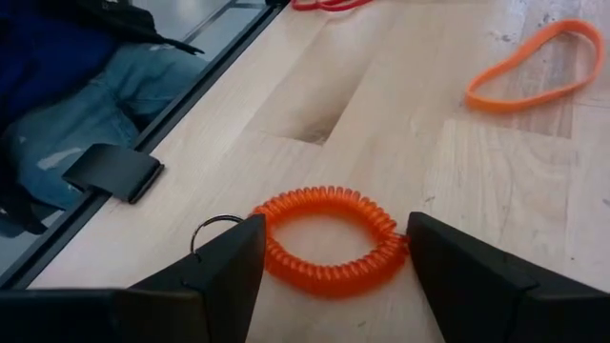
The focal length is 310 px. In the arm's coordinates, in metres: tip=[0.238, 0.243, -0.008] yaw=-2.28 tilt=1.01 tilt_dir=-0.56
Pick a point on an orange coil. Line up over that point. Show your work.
Orange coil: at (331, 281)
Spot straight below the gripper: (336, 225)
Error right in the image ~ -0.002 m
Error up in the image ~ -0.021 m
Image right, in the arm's axes = (cos(yaw), sin(yaw)) = (cos(-2.28), sin(-2.28)) = (-0.651, -0.759)
Image up, in the arm's axes = (-sin(yaw), cos(yaw)) = (0.759, -0.651)
Move = error right * image right + error up * image up = -0.002 * (-0.651, -0.759) + (-0.021) * (0.759, -0.651) = (-0.015, 0.015) m
New position = tip + move = (0.238, 0.243) + (-0.015, 0.015) = (0.223, 0.258) m
Length of the move = sqrt((-0.015)**2 + 0.015**2) = 0.021 m
Lined up already (within 0.02 m)? 0.021 >= 0.02, so no
